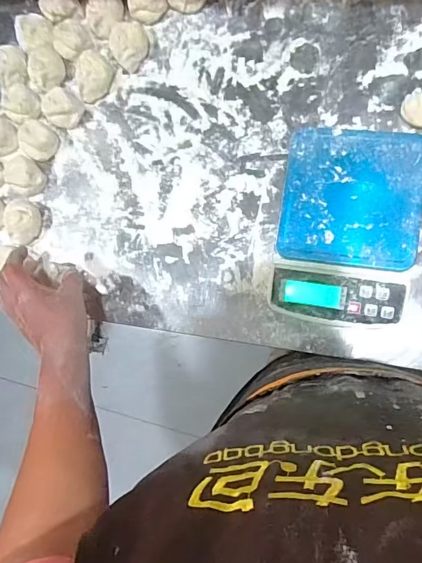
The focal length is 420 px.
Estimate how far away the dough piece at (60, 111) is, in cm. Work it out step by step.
Opposite edges: (44, 94), (78, 125)
Actual span: about 6.1 cm
Span in the image = sqrt((78 - 44)^2 + (125 - 94)^2) = 46 px
Depth = focal length * actual span / span in the image = 420 * 6.1 / 46 = 55.7 cm
